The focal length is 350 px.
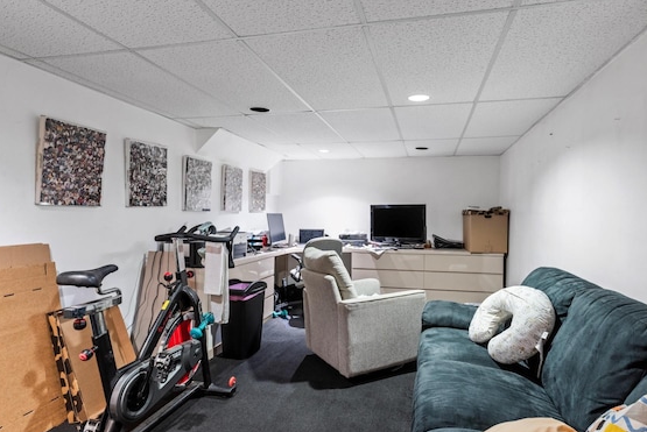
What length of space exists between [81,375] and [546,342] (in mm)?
2806

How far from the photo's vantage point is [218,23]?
5.43 ft

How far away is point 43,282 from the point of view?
2268 millimetres

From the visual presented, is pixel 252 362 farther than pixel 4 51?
Yes

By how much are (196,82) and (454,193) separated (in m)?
3.96

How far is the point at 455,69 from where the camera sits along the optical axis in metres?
2.07

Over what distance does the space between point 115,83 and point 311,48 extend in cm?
151

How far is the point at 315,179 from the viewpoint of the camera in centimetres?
573

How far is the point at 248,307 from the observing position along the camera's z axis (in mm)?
3268

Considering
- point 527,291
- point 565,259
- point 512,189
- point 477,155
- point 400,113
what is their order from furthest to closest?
point 477,155, point 512,189, point 400,113, point 565,259, point 527,291

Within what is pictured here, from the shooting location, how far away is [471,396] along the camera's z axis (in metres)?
1.57

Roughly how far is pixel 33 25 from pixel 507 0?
2156mm

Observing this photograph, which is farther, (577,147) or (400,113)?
(400,113)

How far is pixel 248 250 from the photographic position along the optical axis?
4.16 meters

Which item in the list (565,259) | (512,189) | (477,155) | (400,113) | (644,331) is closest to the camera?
(644,331)

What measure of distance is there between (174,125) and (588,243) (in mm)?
3550

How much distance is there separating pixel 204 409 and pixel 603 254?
267 centimetres

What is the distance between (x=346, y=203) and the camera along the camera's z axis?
220 inches

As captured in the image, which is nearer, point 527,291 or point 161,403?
point 527,291

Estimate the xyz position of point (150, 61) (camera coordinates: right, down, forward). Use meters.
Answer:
(-1.01, -0.91, 2.11)

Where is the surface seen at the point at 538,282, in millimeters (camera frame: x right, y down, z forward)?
(1471, 455, 2306)

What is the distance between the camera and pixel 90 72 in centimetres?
233

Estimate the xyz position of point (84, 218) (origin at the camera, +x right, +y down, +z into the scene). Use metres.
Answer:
(-1.72, 0.02, 2.61)
